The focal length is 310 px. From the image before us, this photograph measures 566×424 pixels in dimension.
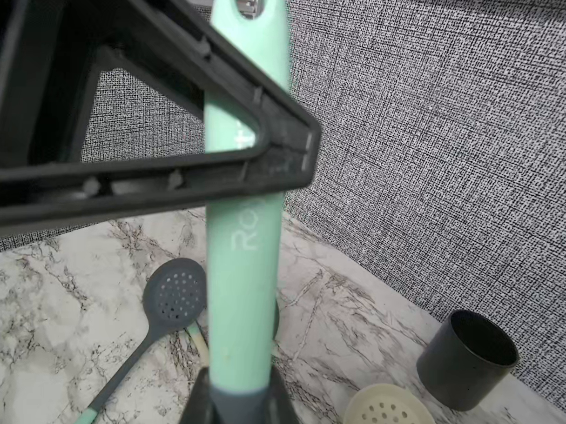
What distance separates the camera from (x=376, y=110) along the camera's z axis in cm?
62.2

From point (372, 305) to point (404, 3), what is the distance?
48.1cm

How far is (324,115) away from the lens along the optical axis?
693mm

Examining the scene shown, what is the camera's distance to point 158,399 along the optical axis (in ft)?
1.20

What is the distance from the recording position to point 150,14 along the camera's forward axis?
0.05 m

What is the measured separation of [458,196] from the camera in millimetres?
571

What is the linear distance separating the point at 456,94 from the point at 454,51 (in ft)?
0.20

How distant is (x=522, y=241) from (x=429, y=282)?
0.517ft

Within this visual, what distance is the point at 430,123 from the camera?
570 mm

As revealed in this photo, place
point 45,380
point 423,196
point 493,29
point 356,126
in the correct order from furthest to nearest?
point 356,126, point 423,196, point 493,29, point 45,380

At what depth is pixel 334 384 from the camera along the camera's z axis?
45.1 centimetres

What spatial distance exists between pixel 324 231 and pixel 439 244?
0.782 feet

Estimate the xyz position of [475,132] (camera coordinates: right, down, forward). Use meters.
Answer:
(0.293, -0.116, 0.533)

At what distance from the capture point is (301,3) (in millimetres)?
655

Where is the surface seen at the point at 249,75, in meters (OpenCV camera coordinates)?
(-0.007, -0.025, 0.061)

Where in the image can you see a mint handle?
(246, 248)

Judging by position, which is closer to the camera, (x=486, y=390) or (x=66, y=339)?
(x=66, y=339)

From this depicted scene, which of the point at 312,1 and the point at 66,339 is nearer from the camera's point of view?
the point at 66,339
